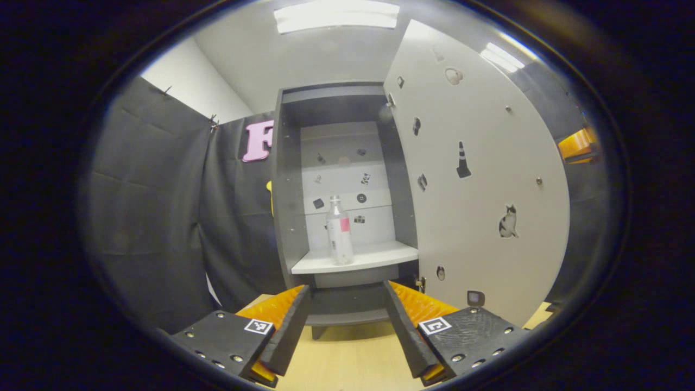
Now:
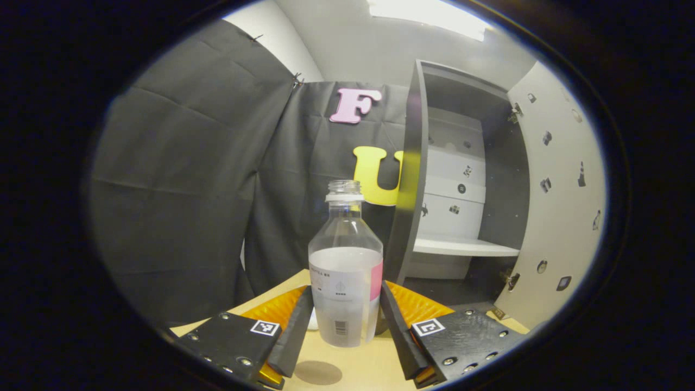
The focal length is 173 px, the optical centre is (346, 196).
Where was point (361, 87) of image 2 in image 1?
[267, 118]
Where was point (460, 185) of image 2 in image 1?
[359, 195]
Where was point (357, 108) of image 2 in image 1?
[264, 142]
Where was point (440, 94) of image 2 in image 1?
[313, 115]
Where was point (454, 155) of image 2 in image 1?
[348, 167]
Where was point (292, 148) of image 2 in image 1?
[218, 194]
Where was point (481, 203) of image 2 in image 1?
[388, 205]
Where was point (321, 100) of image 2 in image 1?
[233, 141]
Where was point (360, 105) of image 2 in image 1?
[266, 138]
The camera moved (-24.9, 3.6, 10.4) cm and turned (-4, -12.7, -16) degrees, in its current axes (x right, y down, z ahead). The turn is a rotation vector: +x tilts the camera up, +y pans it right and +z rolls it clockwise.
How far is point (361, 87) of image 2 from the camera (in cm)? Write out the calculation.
Same point in image 1: (267, 118)
Lens distortion: too large to triangulate
Depth by eye ≈ 98.3 cm
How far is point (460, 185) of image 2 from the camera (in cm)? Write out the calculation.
Same point in image 1: (359, 195)
Lens distortion: too large to triangulate
Depth by eye ≈ 60.1 cm
